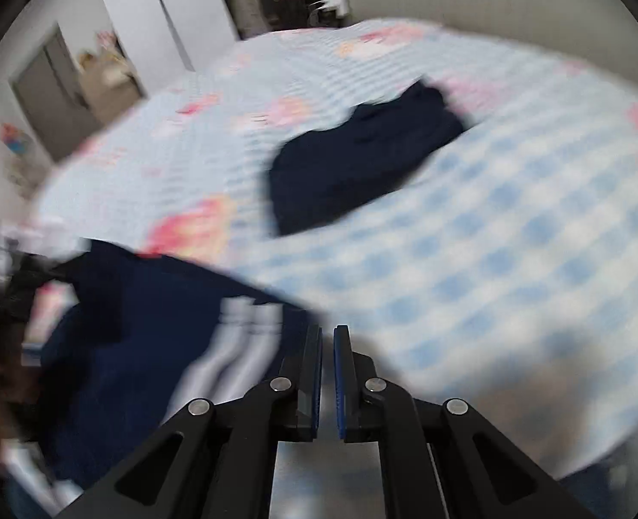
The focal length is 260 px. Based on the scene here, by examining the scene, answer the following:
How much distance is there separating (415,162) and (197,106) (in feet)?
2.211

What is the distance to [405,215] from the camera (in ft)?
0.508

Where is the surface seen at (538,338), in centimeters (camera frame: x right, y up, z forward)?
(9.2, -3.2, 7.8)

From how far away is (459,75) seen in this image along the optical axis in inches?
8.93

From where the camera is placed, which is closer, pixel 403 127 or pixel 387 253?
pixel 387 253

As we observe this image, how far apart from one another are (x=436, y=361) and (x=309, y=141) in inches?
9.02

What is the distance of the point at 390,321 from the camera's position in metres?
0.126

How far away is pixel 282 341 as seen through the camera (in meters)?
0.134

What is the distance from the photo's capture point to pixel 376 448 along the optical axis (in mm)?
92

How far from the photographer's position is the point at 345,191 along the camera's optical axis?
18.8 centimetres

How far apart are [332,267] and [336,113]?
0.243m

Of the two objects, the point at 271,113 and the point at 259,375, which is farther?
the point at 271,113

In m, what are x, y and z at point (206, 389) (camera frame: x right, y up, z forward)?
(-0.064, -0.072, 0.126)

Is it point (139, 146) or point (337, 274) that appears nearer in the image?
point (337, 274)

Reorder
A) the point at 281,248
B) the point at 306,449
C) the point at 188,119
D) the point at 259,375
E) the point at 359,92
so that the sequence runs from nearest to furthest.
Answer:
the point at 306,449 → the point at 259,375 → the point at 281,248 → the point at 359,92 → the point at 188,119

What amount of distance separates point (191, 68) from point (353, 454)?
7.008 feet

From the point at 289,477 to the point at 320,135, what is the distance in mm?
277

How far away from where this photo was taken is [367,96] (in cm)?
29.0

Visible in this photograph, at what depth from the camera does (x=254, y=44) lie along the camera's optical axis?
28.07 inches

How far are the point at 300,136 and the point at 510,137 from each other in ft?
0.676

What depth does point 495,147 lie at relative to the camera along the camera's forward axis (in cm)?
13.2

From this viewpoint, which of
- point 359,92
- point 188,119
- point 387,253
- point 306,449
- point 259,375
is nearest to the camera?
point 306,449

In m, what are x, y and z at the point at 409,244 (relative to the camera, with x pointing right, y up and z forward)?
(0.051, 0.008, 0.142)
